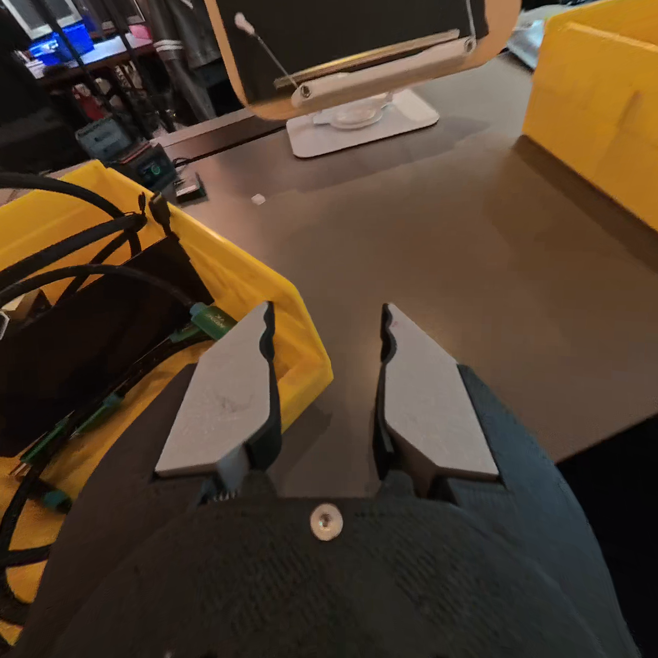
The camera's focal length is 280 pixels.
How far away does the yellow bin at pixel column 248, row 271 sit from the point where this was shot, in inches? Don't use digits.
Six inches
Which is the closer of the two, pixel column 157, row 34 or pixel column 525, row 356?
Pixel column 525, row 356
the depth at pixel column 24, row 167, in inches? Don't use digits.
Sixty-two inches
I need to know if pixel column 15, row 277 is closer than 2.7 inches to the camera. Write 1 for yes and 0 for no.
0
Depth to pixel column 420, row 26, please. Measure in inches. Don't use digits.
Twelve inches
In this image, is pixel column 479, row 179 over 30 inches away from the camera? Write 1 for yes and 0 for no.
0
